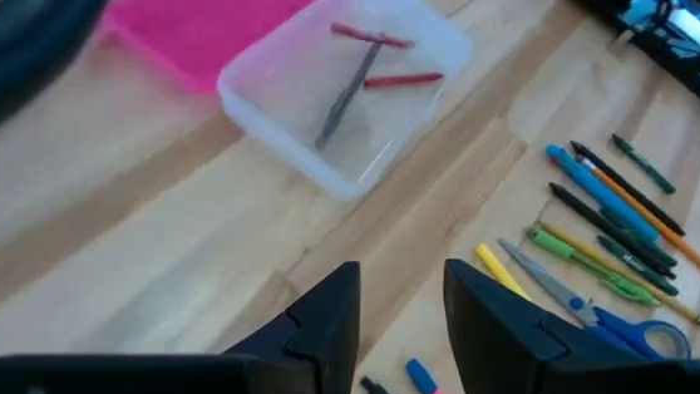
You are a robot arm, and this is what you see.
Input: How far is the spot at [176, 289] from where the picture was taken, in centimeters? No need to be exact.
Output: 26 centimeters
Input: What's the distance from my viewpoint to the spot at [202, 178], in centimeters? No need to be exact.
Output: 29 centimeters
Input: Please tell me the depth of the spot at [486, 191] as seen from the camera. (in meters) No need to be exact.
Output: 0.35 meters
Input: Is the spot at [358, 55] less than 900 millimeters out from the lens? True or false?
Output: true
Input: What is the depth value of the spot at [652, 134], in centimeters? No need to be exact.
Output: 46 centimeters
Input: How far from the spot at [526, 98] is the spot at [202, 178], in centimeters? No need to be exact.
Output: 33 centimeters
